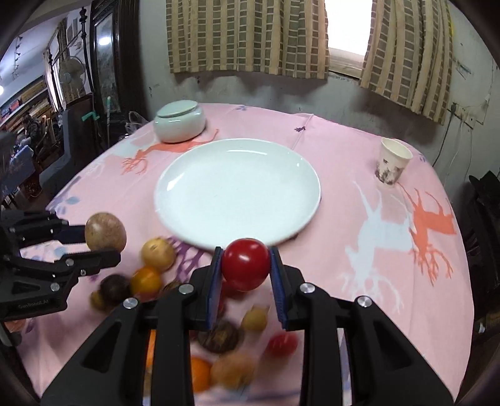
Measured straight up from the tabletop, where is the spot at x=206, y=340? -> 2.3 cm
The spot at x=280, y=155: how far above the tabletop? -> 1.6 cm
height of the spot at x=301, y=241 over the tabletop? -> 0.0 cm
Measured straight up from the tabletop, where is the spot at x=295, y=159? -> 2.2 cm
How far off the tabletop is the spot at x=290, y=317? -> 13.9 cm
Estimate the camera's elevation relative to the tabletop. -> 21.8 cm
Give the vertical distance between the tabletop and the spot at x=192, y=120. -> 4.4 cm
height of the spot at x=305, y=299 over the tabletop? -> 13.8 cm
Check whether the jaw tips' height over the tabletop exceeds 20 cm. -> no
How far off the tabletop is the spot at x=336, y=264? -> 0.0 cm
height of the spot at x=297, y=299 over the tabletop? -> 13.5 cm
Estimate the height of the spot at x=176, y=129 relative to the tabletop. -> 3.2 cm
